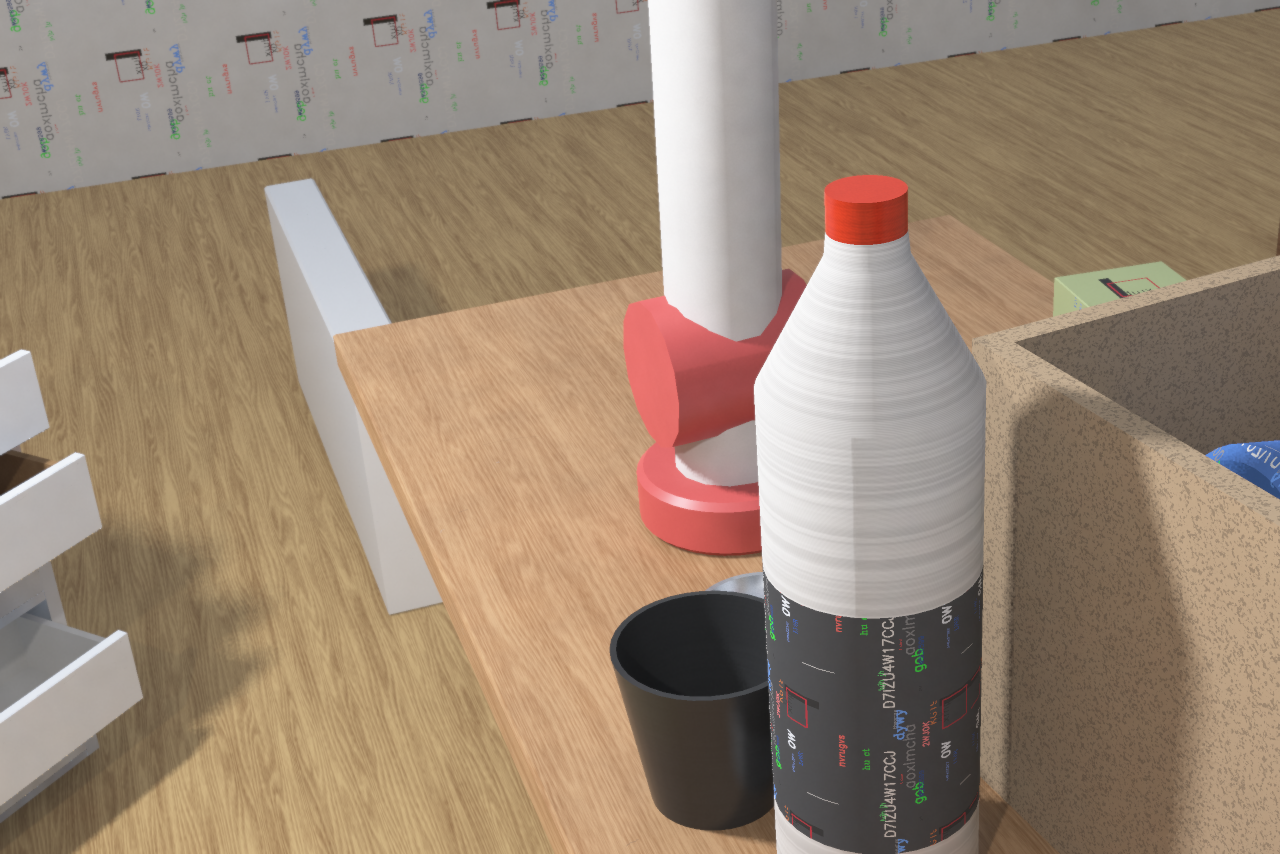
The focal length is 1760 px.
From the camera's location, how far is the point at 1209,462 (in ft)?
2.047

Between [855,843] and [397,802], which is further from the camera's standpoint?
[397,802]

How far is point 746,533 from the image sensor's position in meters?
1.003

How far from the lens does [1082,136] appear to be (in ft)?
11.433

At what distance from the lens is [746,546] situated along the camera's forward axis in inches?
39.63

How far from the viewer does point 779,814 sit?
751 mm

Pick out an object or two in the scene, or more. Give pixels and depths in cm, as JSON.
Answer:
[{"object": "bottle", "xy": [872, 547], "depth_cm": 65.4}]

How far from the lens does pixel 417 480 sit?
44.25 inches

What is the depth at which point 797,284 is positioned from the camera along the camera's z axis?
99.8cm

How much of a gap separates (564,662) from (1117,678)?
1.080 feet

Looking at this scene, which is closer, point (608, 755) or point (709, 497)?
point (608, 755)

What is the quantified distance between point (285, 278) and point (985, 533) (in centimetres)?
191.7

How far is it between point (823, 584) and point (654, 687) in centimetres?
18.4

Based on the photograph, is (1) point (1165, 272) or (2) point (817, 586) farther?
(1) point (1165, 272)

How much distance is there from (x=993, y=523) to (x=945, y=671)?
0.091m

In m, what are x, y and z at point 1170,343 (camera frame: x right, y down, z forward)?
(0.230, -0.036, 0.762)

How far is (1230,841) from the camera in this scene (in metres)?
0.652

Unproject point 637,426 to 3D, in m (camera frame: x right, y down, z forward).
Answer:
(-0.002, 0.000, 1.169)
